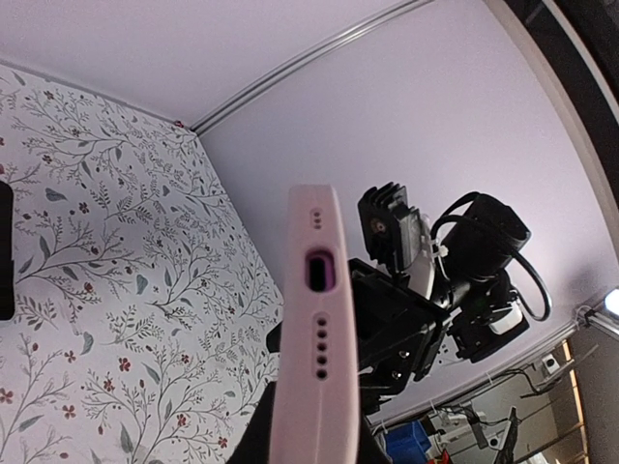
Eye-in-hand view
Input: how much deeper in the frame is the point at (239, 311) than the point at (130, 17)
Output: 19.6 centimetres
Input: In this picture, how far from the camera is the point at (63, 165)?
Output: 34.4 centimetres
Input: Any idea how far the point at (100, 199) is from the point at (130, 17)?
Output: 29.2 centimetres
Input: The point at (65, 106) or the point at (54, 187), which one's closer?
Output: The point at (54, 187)
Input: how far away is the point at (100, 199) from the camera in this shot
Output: 38.9 centimetres
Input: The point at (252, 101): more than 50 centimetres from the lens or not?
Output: Yes
